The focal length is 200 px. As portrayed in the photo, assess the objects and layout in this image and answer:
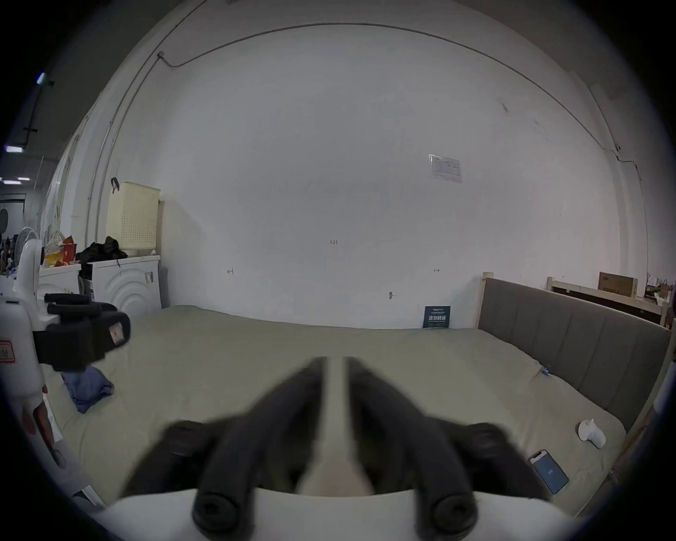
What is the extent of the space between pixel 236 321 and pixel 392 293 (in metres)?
0.905

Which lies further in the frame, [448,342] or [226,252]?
[226,252]

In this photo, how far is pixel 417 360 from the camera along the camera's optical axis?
0.702 metres

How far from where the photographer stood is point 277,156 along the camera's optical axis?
1064 millimetres

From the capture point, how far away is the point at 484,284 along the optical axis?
101.1 cm

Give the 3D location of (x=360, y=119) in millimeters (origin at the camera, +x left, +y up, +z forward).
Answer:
(-137, 946, 1021)

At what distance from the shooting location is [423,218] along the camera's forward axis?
3.488ft

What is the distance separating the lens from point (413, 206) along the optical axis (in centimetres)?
106.0

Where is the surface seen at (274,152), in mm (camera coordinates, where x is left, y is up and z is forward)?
(394, 734, 1062)

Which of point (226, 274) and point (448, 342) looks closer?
point (448, 342)

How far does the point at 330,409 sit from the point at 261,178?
1206 millimetres

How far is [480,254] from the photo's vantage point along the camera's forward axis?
3.479 ft

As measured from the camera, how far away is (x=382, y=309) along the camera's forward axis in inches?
43.92

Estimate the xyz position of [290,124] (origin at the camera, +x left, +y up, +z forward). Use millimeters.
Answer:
(304, 941, 1039)

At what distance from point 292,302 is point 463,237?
1104mm

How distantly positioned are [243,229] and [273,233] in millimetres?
205

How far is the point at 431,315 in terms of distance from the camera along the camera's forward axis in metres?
1.107

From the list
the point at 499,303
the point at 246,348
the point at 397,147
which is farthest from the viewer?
the point at 397,147

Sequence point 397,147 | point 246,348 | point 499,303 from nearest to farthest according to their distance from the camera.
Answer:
point 246,348 → point 499,303 → point 397,147

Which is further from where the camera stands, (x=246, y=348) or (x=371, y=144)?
(x=371, y=144)

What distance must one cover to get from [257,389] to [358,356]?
0.405 metres

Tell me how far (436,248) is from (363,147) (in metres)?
0.732

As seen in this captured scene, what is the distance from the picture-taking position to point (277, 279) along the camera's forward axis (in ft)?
3.697
